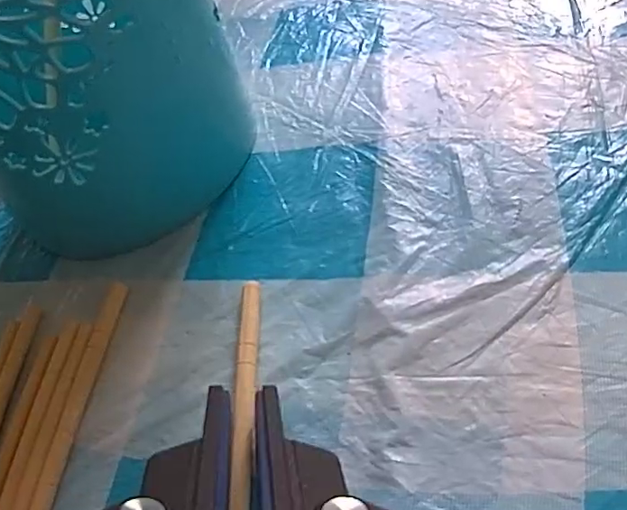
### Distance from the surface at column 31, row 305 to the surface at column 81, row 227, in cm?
Roughly 3.5cm

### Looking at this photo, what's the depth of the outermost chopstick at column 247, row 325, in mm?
Roughly 146mm

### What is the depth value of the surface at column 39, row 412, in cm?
Roughly 13.9cm

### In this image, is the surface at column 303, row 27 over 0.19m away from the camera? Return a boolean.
True

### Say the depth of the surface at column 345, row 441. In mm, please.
Roughly 121mm

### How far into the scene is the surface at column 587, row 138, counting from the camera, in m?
Roughly 0.160m

